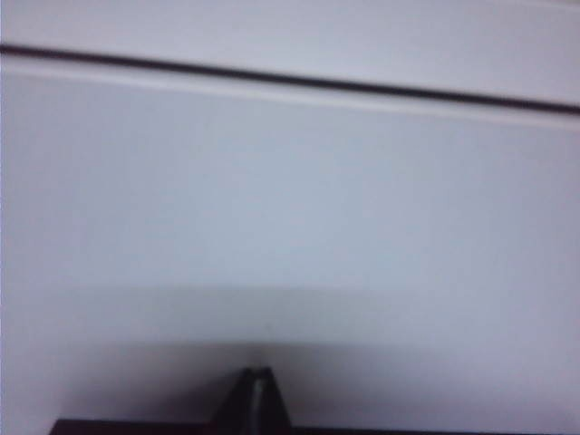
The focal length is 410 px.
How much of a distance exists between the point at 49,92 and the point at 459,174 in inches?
3.90

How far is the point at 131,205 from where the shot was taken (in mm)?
96

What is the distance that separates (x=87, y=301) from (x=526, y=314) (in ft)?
0.36

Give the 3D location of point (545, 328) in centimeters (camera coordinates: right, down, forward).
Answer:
(6.6, 2.9, 11.0)

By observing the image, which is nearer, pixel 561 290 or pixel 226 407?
pixel 226 407

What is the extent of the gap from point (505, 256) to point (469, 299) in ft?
0.05

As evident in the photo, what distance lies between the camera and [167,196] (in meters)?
0.10

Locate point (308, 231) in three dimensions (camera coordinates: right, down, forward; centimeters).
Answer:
(0.3, 0.3, 10.1)

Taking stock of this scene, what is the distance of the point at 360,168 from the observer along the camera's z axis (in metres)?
0.10

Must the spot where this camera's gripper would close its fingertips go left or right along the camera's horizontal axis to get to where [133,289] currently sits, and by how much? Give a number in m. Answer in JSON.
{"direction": "left", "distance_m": 0.030}

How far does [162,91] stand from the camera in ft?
0.31

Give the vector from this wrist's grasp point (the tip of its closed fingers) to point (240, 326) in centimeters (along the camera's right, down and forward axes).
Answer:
(-0.5, -1.1, 0.6)

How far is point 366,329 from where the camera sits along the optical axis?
10.4 centimetres

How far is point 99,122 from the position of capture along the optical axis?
95 mm

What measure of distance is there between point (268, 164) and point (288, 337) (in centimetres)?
4.3

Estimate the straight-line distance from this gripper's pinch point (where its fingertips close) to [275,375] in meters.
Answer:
0.01

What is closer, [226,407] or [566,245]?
[226,407]

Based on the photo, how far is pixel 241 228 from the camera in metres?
0.10

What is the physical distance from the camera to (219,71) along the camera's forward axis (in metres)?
0.10

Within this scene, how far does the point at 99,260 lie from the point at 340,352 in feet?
0.21

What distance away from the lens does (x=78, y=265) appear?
0.10 metres

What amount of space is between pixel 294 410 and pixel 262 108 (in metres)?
0.08

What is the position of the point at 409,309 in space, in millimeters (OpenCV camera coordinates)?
(28, 23, 105)
